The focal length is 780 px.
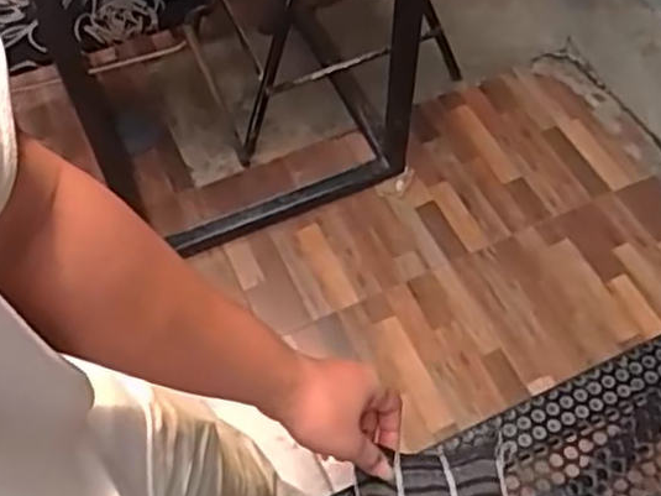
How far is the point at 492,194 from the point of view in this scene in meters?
1.647

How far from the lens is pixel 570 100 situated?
5.694ft

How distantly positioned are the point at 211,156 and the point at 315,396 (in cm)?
118.6

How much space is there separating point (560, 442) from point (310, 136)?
3.670 ft

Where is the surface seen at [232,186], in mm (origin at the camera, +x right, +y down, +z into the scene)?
(-211, -135, 1657)

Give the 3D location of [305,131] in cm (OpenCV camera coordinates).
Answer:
(-5.6, -25.7, 168.5)

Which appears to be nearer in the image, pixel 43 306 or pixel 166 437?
pixel 43 306

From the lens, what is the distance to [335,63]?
1.598 m

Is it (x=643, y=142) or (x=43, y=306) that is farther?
(x=643, y=142)

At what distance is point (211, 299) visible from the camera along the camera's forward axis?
19.68 inches

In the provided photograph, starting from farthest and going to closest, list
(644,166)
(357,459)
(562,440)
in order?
(644,166), (562,440), (357,459)

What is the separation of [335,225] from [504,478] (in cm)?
96.6

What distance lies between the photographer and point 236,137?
1.653m

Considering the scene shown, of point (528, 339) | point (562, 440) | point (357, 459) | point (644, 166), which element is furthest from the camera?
point (644, 166)

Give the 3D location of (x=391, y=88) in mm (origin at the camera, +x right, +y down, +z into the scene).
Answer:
(125, -337, 1619)

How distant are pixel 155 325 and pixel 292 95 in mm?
1316

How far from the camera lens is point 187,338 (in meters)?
0.472

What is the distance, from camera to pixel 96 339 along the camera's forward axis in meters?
0.428

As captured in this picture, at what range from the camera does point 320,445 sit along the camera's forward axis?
568 millimetres

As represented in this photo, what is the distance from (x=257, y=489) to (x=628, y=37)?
1412mm

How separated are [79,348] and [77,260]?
0.063 m

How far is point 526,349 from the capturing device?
148.4 cm

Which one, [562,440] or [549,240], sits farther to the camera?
[549,240]
